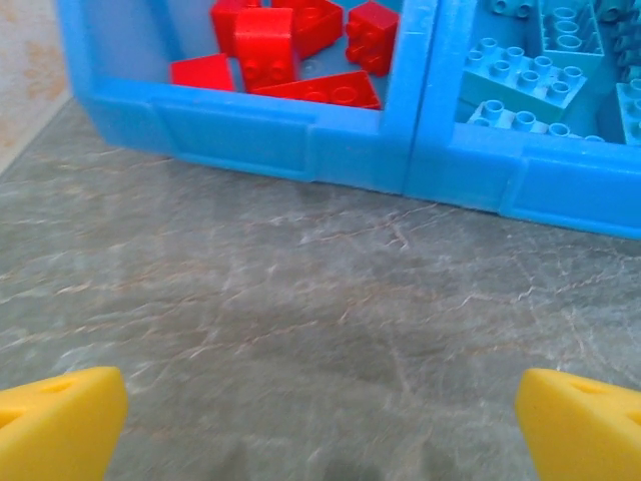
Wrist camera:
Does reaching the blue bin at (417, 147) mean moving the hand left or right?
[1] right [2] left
[1]
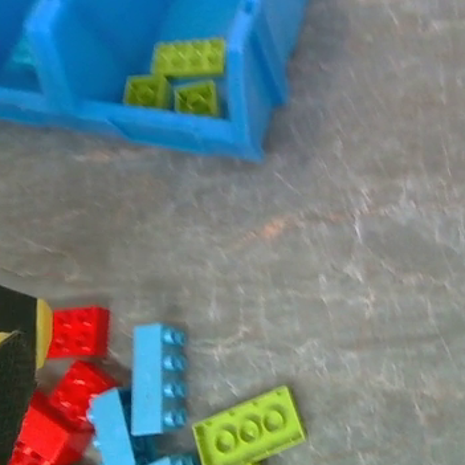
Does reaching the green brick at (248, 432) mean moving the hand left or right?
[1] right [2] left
[2]
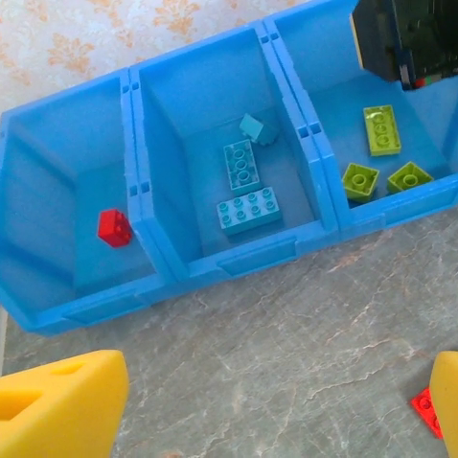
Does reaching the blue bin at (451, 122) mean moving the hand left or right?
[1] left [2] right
[2]
